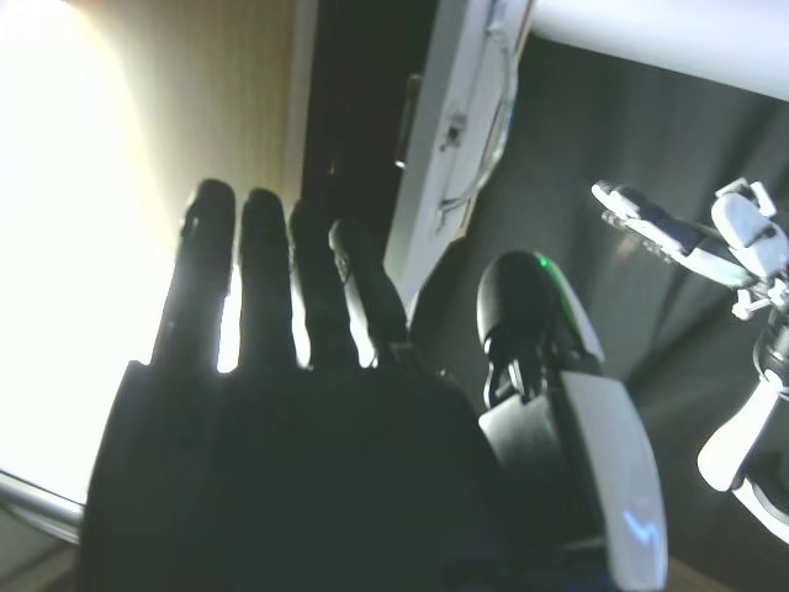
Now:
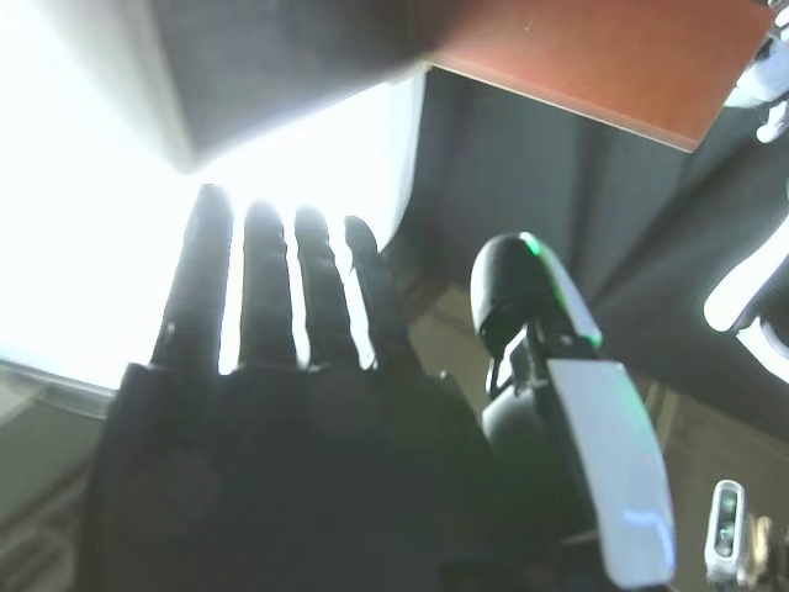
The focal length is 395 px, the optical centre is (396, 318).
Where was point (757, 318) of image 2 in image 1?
[747, 482]
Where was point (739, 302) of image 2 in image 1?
[730, 463]
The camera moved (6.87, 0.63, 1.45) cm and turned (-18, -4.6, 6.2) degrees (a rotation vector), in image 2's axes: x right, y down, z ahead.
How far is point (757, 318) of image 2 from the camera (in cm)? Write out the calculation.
Same point in image 1: (747, 482)
Lens distortion: too large to triangulate
Depth ≈ 50.7 cm
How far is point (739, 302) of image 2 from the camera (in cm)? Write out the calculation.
Same point in image 1: (730, 463)
Lens distortion: too large to triangulate
Depth ≈ 51.3 cm
